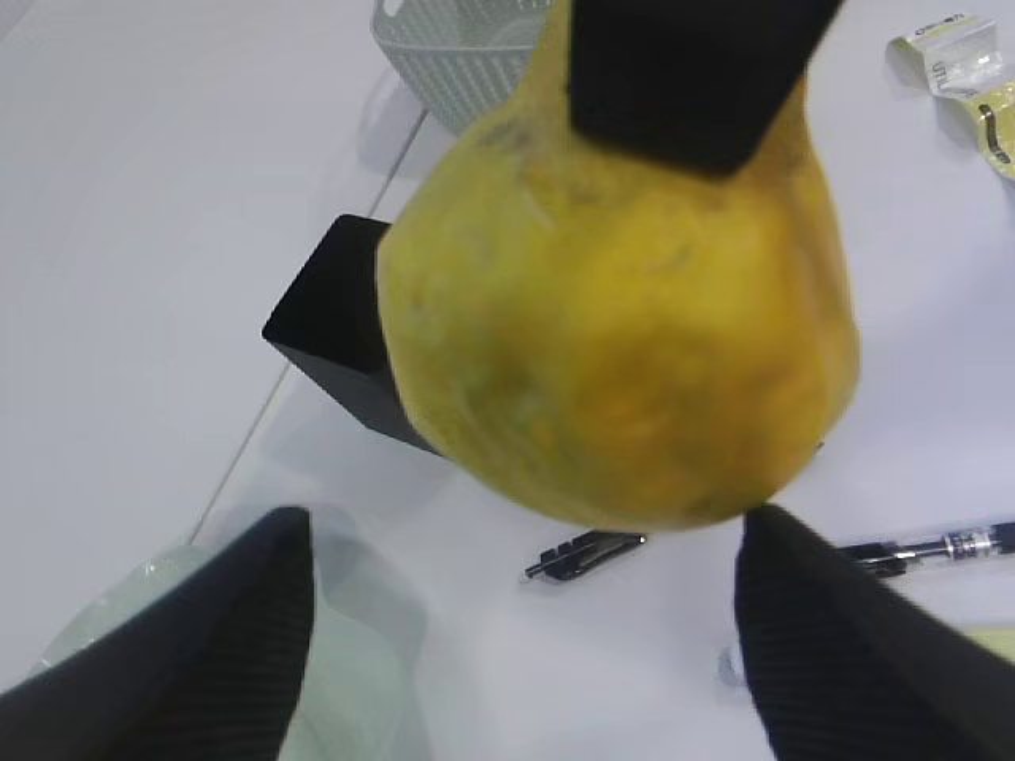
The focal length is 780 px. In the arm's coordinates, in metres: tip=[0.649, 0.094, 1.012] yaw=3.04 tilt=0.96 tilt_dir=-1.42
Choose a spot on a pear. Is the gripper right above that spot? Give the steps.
Pear: pixel (620, 319)
Where the gripper would land: (716, 734)
Offset right in the picture ~ 0.026 m (measured parallel to the ground, though from here the point appears left of the landing spot)
Offset up in the picture ~ 0.010 m
Picture right, in the arm's axes = (cos(yaw), sin(yaw)) = (cos(3.04), sin(3.04)) = (-0.995, 0.101)
Picture up, in the arm's axes = (-sin(yaw), cos(yaw)) = (-0.101, -0.995)
Move = offset right * picture right + offset up * picture up = 0.026 * (-0.995, 0.101) + 0.010 * (-0.101, -0.995) = (-0.027, -0.007) m
Target = tip + move = (0.649, 0.094) + (-0.027, -0.007) = (0.622, 0.087) m
Distance to move = sqrt((-0.027)**2 + (-0.007)**2) = 0.028 m
Lined up (within 0.02 m)? 0.028 >= 0.02, so no
